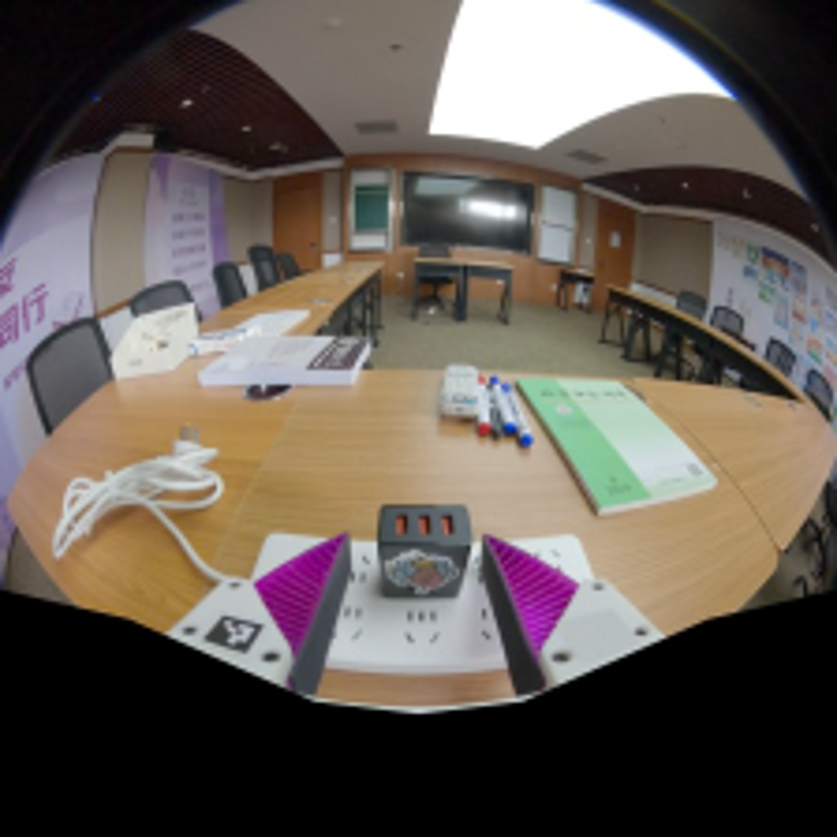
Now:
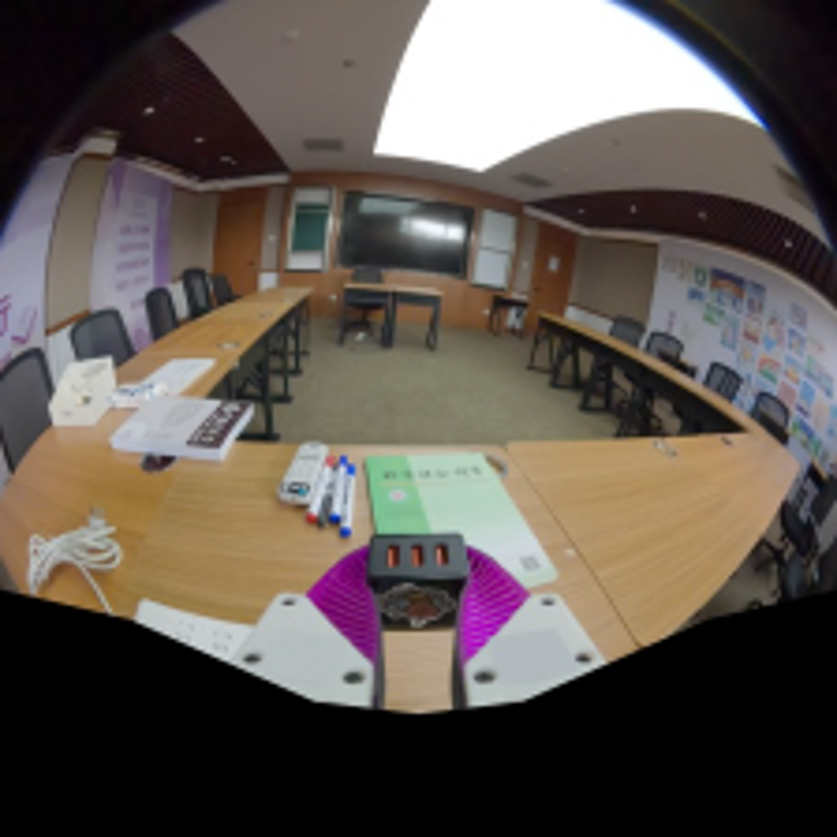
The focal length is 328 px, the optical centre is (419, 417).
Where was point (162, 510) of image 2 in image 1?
[283, 432]
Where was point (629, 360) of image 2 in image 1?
[699, 331]
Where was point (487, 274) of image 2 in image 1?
[552, 250]
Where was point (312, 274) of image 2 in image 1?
[376, 254]
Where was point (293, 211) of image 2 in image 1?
[352, 193]
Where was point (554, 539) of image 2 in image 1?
[702, 455]
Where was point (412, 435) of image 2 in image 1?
hidden
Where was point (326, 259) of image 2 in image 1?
[390, 238]
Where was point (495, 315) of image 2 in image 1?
[562, 291]
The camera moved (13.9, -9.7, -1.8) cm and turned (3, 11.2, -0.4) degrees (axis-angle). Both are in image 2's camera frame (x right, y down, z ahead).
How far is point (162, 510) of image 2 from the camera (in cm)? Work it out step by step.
Same point in image 1: (283, 432)
Lens distortion: too large to triangulate
Estimated depth ≈ 33.9 cm
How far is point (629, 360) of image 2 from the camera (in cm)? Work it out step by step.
Same point in image 1: (699, 331)
Lens distortion: too large to triangulate
Estimated depth ≈ 232.5 cm
